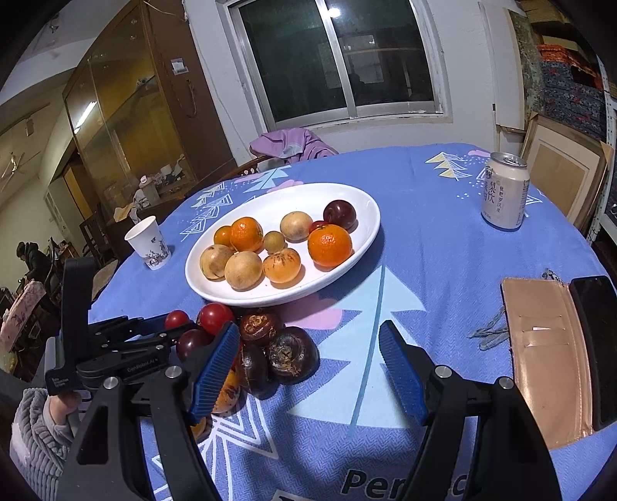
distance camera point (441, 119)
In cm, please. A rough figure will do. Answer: 101 centimetres
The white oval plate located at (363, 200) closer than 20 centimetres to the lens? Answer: nope
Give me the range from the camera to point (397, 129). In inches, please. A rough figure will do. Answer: 44 inches
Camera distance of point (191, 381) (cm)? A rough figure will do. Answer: 7 centimetres
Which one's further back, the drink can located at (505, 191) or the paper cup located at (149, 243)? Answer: the paper cup
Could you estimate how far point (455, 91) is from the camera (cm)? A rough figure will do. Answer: 86 centimetres
